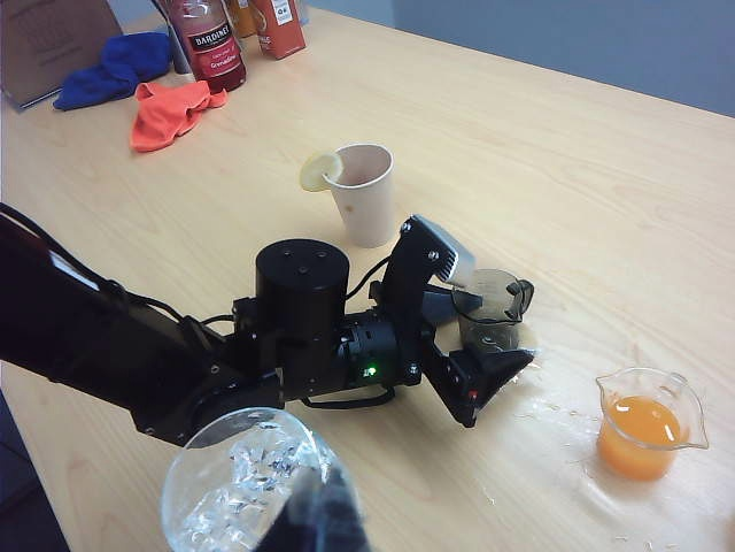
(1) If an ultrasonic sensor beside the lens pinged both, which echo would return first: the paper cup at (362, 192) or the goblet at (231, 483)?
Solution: the goblet
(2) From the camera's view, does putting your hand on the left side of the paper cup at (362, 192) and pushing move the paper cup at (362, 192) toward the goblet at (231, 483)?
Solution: no
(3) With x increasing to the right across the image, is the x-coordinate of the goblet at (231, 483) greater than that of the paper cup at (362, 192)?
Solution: no
